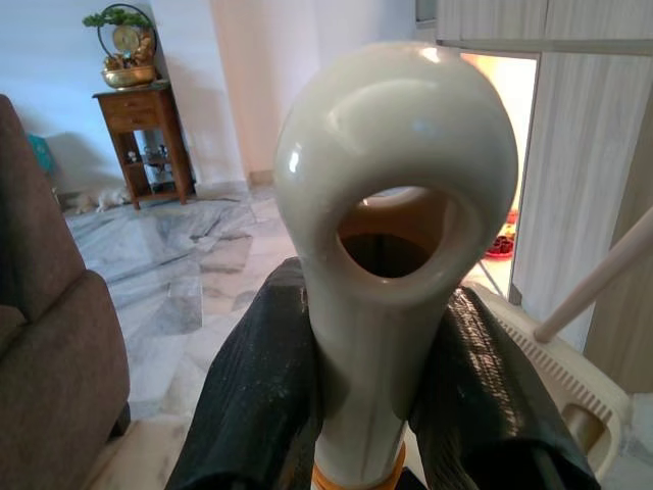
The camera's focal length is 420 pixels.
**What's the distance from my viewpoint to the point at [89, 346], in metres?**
0.862

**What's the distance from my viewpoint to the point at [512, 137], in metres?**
0.069

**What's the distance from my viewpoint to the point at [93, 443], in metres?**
0.870

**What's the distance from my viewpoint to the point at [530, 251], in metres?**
1.182

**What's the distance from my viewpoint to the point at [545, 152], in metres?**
1.064

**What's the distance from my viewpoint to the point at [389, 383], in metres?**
0.069

